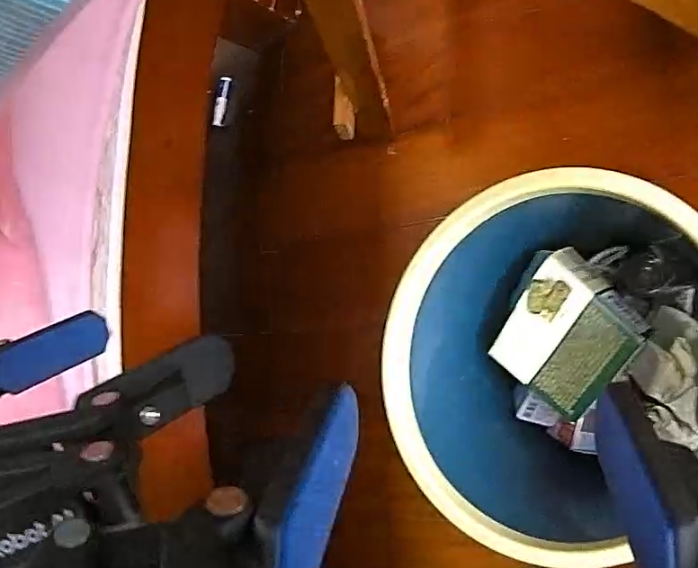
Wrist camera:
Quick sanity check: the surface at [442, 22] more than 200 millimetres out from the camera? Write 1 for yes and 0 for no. 1
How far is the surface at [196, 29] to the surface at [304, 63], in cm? 15.8 centimetres
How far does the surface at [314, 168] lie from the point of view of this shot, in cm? 67.9 centimetres
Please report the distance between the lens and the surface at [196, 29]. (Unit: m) 0.622 metres
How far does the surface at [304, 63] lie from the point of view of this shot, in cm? 70.2 centimetres
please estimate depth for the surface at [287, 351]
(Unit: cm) 70.6 centimetres
